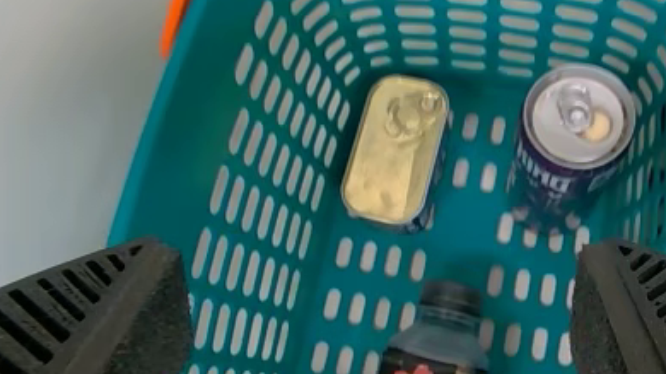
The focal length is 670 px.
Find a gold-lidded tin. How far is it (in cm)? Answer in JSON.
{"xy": [397, 159], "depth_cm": 44.0}
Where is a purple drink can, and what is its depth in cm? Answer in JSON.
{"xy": [579, 113], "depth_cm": 33.1}
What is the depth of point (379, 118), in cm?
45.0
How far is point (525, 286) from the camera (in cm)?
46.1
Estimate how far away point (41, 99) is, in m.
0.378
